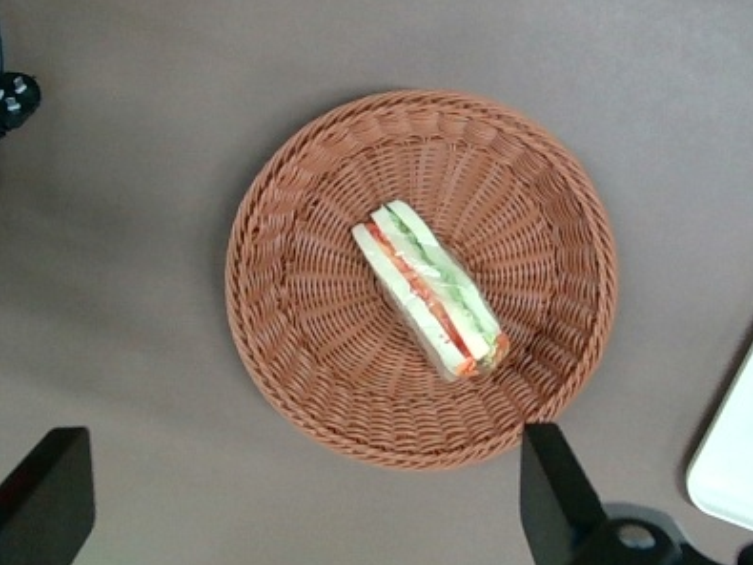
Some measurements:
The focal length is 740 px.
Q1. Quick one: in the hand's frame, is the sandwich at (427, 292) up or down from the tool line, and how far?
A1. The up/down offset of the sandwich at (427, 292) from the tool axis, in the gripper's frame, is 7.6 centimetres down.

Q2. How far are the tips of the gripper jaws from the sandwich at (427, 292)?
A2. Something like 35.0 centimetres.

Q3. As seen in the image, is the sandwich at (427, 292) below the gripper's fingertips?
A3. No.

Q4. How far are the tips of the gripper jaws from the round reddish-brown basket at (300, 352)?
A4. Something like 44.3 centimetres.

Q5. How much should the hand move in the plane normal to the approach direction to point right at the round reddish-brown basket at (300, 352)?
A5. Go 6.5 centimetres to the left and 14.9 centimetres down.

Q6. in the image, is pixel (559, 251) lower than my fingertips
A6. No.

